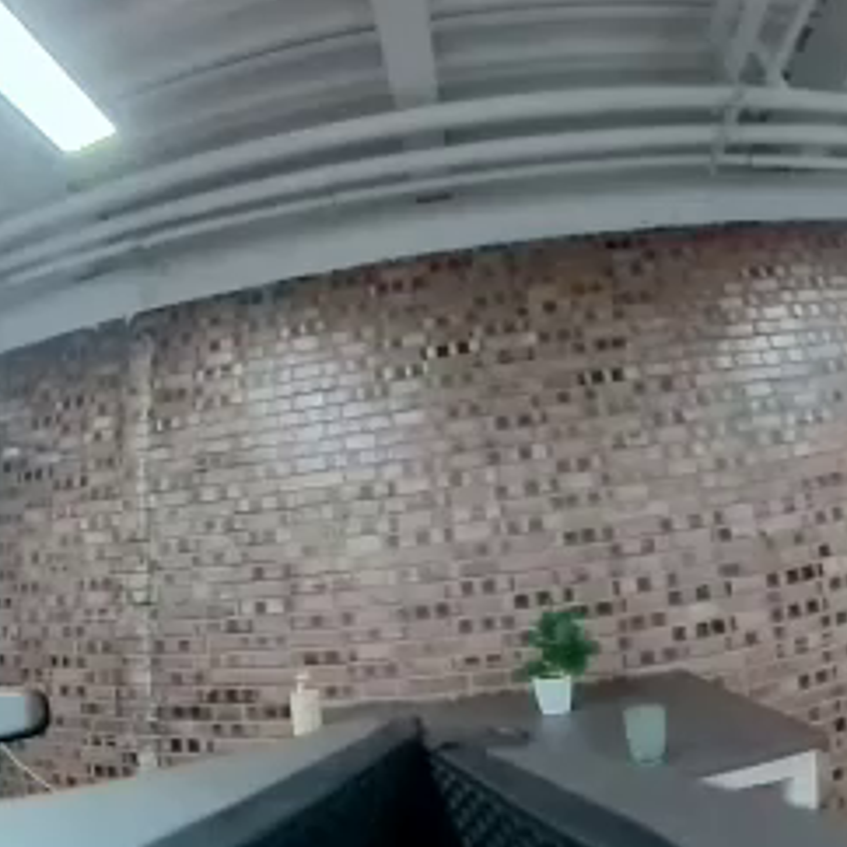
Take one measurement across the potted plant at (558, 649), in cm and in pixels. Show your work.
Real size ≈ 25.2 cm
Edge pixels: (536, 701), (574, 614)
Apparent size = √((574 - 536)² + (701 - 614)²) = 95 px
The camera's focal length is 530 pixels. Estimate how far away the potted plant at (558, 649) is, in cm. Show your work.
Distance from the camera = focal length × real size / apparent size = 530 × 25.2 / 95 = 140.6 cm
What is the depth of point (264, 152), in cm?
157.3
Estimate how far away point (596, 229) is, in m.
1.91
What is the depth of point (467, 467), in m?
1.77
